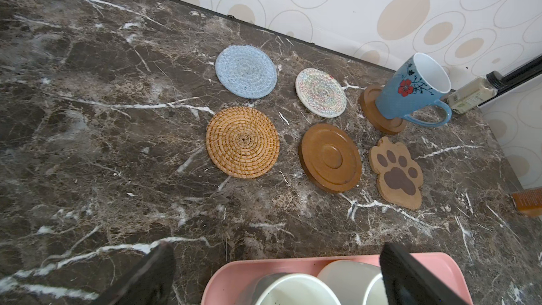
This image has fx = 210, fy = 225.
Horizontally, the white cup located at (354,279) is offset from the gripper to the right.
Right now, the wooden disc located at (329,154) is 0.26 meters from the gripper tips.
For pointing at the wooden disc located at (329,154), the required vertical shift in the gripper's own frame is down.
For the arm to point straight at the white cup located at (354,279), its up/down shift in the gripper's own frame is 0.12 meters down.
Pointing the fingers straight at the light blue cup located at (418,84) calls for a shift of 0.23 meters to the right and 0.01 meters up.
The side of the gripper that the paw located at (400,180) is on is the right.
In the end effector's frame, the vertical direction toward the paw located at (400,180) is down.
